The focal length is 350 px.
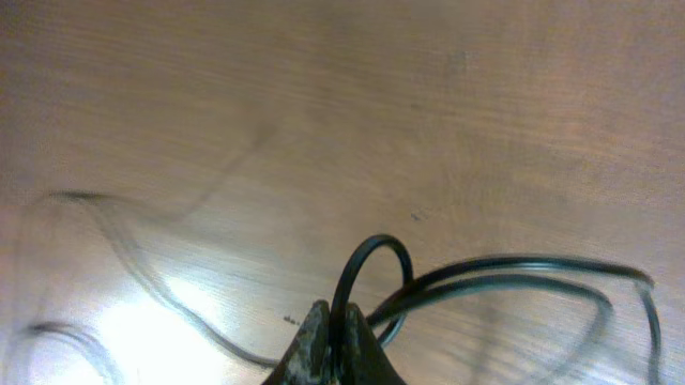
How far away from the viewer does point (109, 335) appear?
0.334m

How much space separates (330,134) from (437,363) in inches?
7.42

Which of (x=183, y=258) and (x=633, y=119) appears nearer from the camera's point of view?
(x=633, y=119)

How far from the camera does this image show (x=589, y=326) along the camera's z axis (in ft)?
0.742

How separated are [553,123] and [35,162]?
18.70 inches

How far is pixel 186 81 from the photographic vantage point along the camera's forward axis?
12.04 inches

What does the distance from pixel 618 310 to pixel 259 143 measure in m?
0.280

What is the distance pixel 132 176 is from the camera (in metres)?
0.323

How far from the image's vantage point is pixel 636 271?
219 millimetres

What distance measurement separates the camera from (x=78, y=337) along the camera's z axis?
1.133ft

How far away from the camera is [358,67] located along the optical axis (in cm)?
26.5

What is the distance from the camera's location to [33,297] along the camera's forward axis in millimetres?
361

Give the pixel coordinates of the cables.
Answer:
(377, 241)

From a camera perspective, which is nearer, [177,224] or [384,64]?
[384,64]

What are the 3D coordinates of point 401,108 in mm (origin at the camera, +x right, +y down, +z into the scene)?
(46, -62, 257)

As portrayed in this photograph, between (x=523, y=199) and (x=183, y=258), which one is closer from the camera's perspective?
(x=523, y=199)

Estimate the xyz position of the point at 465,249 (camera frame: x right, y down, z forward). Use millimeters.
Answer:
(89, 41, 246)

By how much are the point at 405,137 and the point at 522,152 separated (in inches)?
3.17
